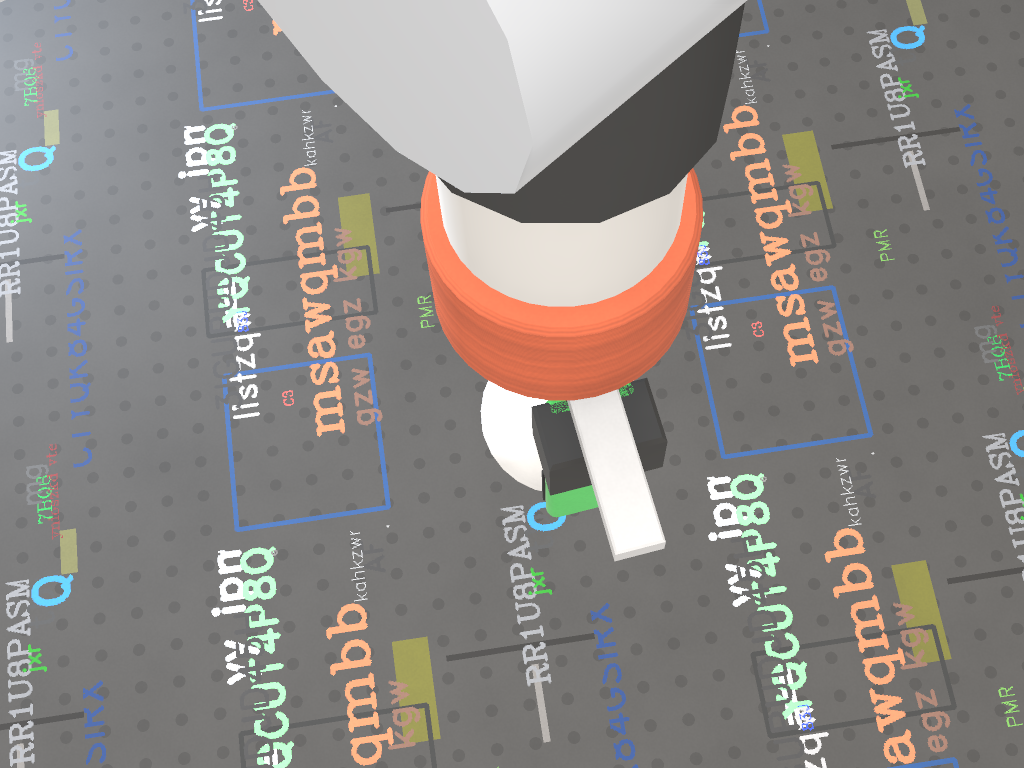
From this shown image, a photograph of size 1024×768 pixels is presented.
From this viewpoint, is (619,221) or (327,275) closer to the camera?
(619,221)

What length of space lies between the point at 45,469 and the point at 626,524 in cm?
28.7

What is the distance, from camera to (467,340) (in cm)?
31.3

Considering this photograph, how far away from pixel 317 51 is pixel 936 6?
0.440 metres

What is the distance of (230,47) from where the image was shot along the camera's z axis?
1.944 feet

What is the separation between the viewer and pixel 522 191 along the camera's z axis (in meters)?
0.239

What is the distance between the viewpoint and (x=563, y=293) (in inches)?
11.18

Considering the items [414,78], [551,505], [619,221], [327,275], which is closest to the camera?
[414,78]

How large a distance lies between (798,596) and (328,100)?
10.36 inches

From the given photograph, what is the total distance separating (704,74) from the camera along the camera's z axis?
8.88 inches

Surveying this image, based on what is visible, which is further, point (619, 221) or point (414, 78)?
point (619, 221)

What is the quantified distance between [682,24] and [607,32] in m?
0.015

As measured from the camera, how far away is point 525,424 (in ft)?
1.276

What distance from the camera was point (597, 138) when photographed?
0.736 feet

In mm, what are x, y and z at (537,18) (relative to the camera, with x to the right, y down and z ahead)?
(3, -40, 161)

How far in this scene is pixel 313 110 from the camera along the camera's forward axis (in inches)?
22.87

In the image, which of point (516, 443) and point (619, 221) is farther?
point (516, 443)

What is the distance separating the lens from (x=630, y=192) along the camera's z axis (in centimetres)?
24.4

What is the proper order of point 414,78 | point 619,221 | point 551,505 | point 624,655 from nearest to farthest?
point 414,78
point 619,221
point 551,505
point 624,655

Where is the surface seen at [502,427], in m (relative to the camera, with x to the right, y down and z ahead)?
(-0.003, 0.012, 0.394)

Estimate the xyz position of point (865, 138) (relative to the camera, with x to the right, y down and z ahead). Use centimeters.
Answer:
(13.7, -9.5, 57.2)

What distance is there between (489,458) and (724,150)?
154 millimetres

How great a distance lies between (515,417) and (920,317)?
8.52 inches
